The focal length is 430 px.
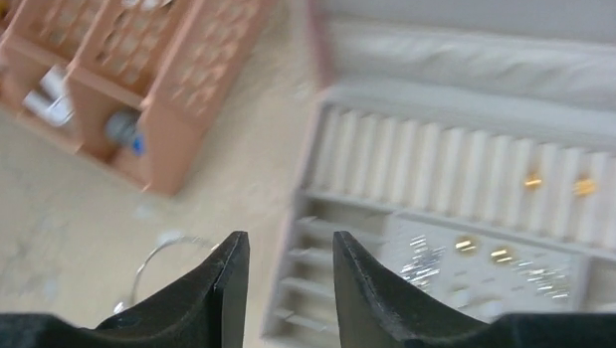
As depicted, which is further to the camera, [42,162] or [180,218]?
[42,162]

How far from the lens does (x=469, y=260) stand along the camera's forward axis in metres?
0.26

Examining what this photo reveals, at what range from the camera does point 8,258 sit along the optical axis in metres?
0.42

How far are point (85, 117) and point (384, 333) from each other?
1.219 feet

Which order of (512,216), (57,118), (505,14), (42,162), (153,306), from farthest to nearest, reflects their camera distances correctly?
1. (42,162)
2. (57,118)
3. (512,216)
4. (505,14)
5. (153,306)

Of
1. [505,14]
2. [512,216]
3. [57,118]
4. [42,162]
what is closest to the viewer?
[505,14]

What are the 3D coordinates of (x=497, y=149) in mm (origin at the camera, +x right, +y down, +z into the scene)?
(118, -15, 275)

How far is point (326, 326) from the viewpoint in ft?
0.88

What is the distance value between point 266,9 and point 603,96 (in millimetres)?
280

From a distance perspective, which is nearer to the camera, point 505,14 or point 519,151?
point 505,14

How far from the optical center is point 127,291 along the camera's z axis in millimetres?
384

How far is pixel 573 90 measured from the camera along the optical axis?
243 millimetres

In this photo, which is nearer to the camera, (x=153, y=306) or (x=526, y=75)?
(x=153, y=306)

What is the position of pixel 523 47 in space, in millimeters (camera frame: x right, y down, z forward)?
(111, -65, 227)

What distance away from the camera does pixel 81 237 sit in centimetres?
40.7

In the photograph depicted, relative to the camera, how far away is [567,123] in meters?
0.26

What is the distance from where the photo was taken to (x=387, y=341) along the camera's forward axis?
6.2 centimetres

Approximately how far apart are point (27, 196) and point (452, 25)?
42.7cm

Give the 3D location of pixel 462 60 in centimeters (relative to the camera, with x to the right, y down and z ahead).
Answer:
(8.5, -6.3, 24.4)

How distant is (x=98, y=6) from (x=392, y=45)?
327mm

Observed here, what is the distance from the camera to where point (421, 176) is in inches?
11.05

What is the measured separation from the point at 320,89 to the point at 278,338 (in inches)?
6.48

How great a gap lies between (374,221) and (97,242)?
10.84 inches
